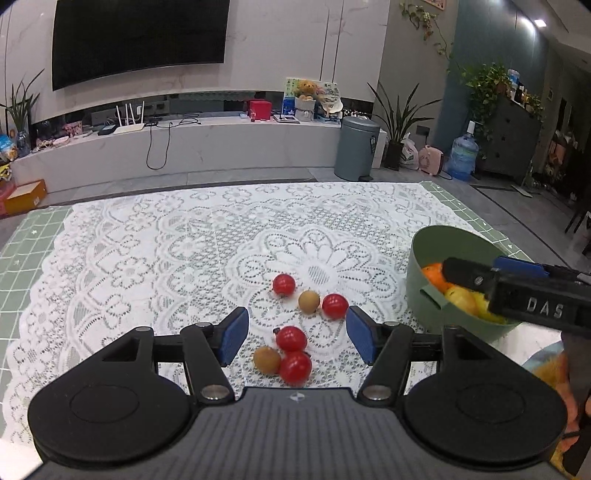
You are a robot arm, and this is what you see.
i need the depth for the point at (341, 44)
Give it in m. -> 1.601 metres
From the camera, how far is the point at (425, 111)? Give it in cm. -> 208.6 centimetres
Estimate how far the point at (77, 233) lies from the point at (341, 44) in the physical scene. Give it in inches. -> 79.5 inches
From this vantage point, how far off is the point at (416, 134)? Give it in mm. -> 2224 millimetres
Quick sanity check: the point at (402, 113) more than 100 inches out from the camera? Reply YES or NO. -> NO
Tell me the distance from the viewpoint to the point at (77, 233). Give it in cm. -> 39.3 centimetres
